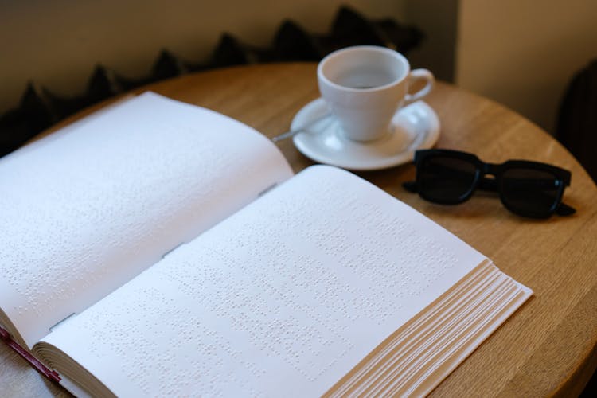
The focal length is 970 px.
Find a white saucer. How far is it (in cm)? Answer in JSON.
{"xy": [372, 152], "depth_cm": 94.3}
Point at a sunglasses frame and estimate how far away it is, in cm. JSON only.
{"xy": [496, 181], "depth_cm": 88.9}
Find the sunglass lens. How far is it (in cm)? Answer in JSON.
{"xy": [446, 179], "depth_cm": 90.0}
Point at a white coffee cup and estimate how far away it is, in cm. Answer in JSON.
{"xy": [368, 88], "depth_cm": 93.2}
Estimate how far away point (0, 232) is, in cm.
81.8
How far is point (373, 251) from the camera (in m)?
0.79
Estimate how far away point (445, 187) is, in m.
0.90
